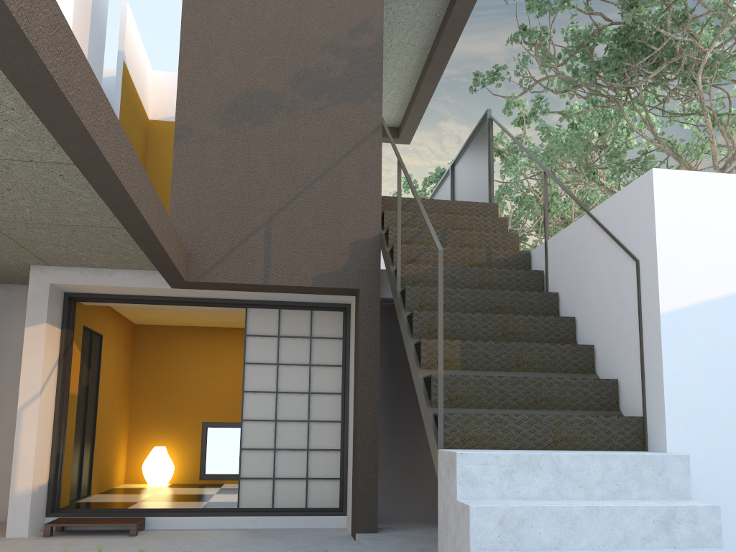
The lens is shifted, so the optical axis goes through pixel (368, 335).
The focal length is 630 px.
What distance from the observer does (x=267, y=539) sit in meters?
5.05

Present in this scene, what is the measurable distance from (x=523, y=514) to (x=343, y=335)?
350 centimetres

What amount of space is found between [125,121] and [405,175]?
4676 mm

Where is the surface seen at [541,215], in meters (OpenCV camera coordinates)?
(3.12, -2.17, 11.41)

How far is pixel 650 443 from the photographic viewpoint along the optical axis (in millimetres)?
3362

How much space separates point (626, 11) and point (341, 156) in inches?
111

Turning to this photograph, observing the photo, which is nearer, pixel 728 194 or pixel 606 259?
pixel 728 194

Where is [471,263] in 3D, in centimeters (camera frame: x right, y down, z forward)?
(81, -57, 497)

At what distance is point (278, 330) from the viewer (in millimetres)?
5929

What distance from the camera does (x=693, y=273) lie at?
3372 mm

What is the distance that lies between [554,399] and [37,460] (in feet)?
13.4

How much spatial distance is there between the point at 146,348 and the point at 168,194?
2.13m

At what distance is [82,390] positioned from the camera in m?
6.30

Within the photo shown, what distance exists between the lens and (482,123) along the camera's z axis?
648 centimetres

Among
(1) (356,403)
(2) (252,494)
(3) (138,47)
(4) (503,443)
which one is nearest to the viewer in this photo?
(4) (503,443)

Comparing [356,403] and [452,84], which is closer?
[356,403]

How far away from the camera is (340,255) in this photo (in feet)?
17.5

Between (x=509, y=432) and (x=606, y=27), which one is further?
(x=606, y=27)

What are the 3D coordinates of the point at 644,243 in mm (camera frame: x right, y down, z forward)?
(1515, -508, 3479)

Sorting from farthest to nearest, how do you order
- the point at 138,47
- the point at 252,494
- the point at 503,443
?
the point at 138,47 → the point at 252,494 → the point at 503,443

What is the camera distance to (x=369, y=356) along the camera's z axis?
524cm

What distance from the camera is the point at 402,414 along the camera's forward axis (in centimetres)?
563

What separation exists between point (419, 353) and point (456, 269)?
0.95 m
